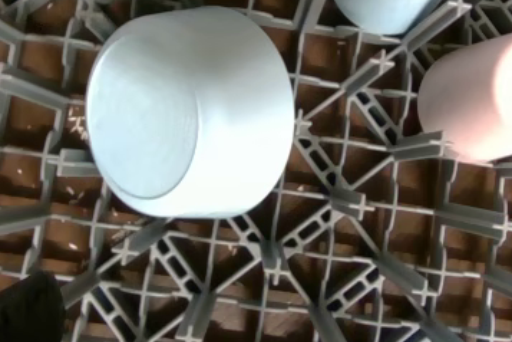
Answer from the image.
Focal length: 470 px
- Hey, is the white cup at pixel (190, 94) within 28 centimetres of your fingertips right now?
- yes
